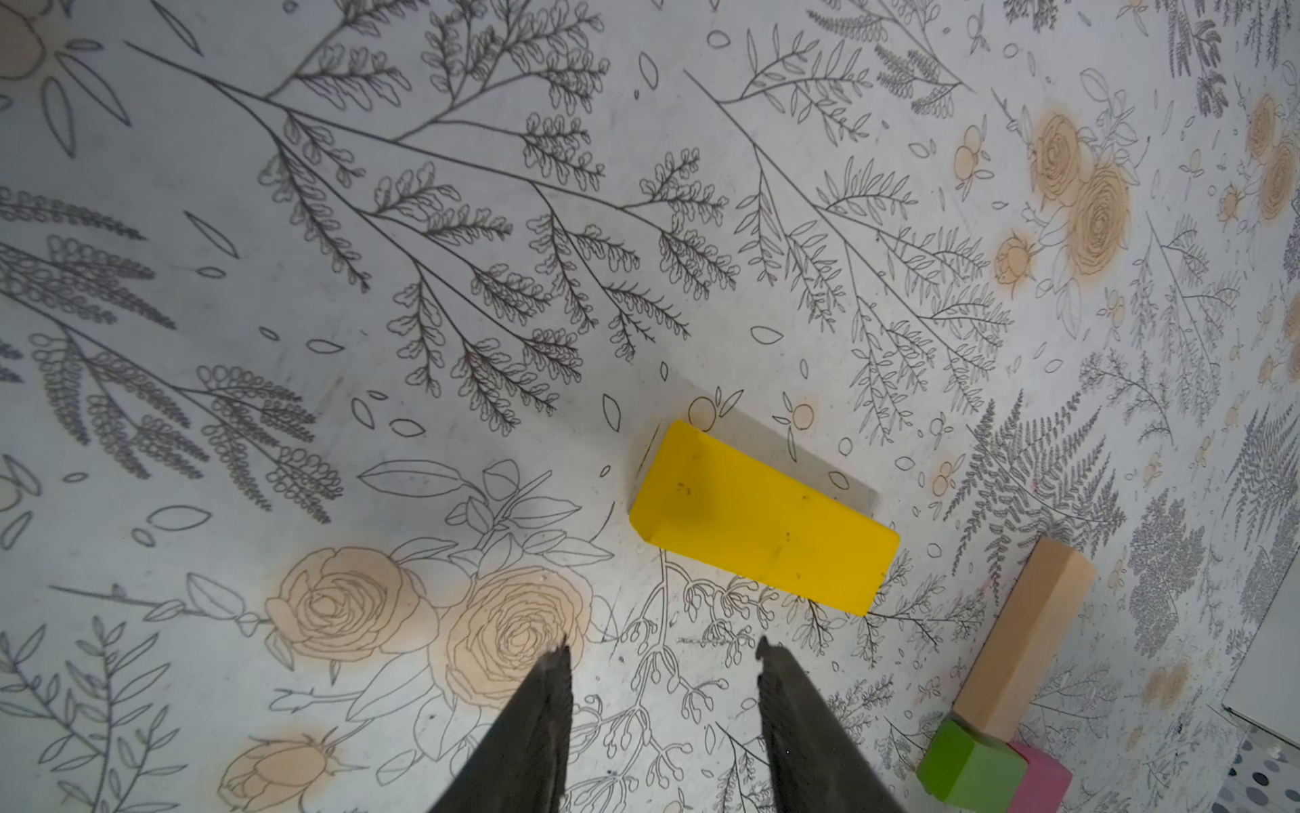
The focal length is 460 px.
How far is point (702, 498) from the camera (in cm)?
11.7
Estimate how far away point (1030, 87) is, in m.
0.16
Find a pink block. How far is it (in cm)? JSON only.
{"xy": [1045, 786], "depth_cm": 24.4}
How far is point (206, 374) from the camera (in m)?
0.09
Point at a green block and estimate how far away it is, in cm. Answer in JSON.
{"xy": [972, 772], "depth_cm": 20.5}
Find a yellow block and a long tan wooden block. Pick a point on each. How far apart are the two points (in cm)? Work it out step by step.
Yellow block: pixel (720, 509), depth ≈ 12.0 cm
Long tan wooden block: pixel (1058, 577), depth ≈ 20.4 cm
Gap in the image plane ≈ 16.9 cm
Depth gap = 20.4 − 12.0 = 8.4 cm
Total distance = √(gap in the image plane² + depth gap²) = √(16.9² + 8.4²) = 18.9 cm
